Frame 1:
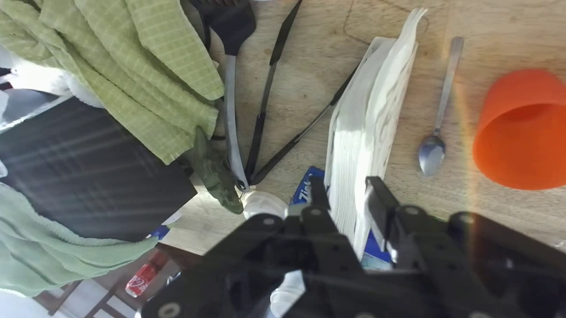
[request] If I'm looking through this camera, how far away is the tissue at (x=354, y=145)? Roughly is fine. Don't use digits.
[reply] One hundred ninety-two millimetres
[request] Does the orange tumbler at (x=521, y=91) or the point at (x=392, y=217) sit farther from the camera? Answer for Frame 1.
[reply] The orange tumbler at (x=521, y=91)
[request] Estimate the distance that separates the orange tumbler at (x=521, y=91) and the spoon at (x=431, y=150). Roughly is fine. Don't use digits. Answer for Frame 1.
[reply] One hundred nineteen millimetres
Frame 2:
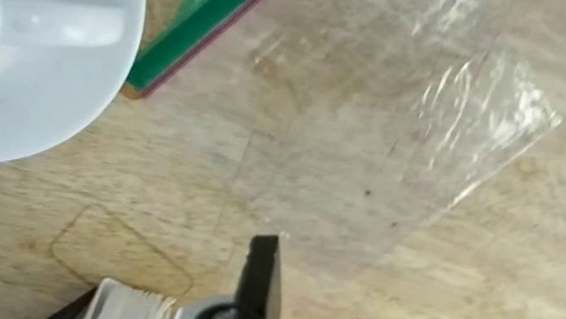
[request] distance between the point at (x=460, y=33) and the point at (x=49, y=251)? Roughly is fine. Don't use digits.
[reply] Two hundred fifty millimetres
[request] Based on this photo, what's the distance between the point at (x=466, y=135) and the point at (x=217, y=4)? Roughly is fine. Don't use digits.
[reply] One hundred forty-nine millimetres
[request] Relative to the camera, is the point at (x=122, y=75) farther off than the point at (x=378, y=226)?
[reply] No
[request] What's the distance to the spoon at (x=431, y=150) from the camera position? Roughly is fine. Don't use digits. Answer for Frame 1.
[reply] Three hundred fifty millimetres
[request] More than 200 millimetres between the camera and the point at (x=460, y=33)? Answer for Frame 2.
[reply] Yes
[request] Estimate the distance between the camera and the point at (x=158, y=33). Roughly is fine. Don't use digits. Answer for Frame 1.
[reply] Three hundred sixty-eight millimetres
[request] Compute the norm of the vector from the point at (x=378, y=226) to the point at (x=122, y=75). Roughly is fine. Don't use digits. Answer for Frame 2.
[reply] One hundred fifty-nine millimetres
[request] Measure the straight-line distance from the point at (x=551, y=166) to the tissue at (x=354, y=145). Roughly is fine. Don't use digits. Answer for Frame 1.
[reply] One hundred seventy-eight millimetres
